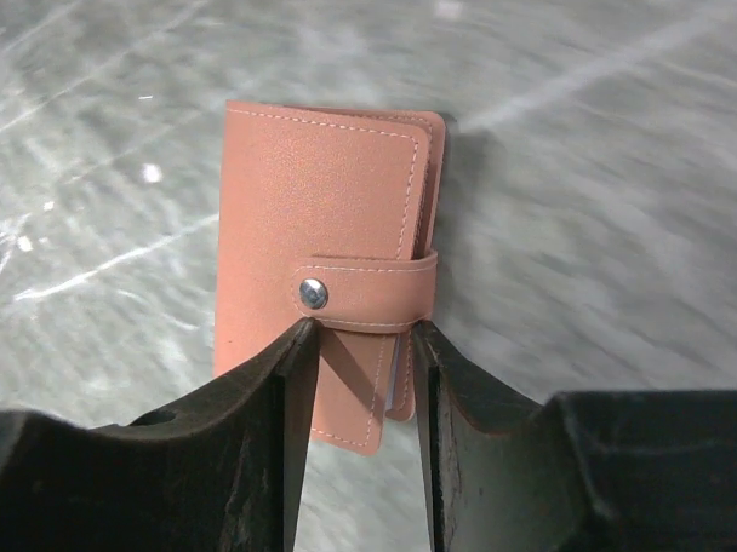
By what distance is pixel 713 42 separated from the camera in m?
0.114

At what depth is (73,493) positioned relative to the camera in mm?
40

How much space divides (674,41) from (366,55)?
86 mm

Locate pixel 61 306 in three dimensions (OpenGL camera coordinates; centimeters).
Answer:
(-15.0, -1.5, -23.6)

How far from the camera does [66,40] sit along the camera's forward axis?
202 mm

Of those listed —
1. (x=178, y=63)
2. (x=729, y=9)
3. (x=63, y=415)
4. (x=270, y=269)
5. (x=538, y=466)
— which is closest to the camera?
(x=538, y=466)

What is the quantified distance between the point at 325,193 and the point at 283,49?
5.9 centimetres

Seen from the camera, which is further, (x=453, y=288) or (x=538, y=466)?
(x=453, y=288)

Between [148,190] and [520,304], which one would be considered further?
[148,190]

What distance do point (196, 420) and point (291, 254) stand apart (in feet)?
0.270

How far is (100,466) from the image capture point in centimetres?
4.3

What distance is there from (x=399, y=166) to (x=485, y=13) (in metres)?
0.051

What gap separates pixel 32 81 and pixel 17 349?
13.8cm

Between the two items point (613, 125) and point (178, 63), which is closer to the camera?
point (613, 125)

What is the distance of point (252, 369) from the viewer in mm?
103

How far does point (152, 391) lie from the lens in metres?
0.221

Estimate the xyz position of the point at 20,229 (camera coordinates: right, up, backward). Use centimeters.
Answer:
(-17.2, 2.3, -23.8)

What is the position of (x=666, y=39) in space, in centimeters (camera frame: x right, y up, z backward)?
(7.6, 6.1, -11.8)

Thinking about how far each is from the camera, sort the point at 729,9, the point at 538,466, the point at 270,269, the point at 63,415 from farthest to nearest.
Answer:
1. the point at 63,415
2. the point at 270,269
3. the point at 729,9
4. the point at 538,466

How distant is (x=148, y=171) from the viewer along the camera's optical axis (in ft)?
0.646

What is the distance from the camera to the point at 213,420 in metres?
0.073

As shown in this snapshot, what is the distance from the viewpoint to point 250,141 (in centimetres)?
15.1
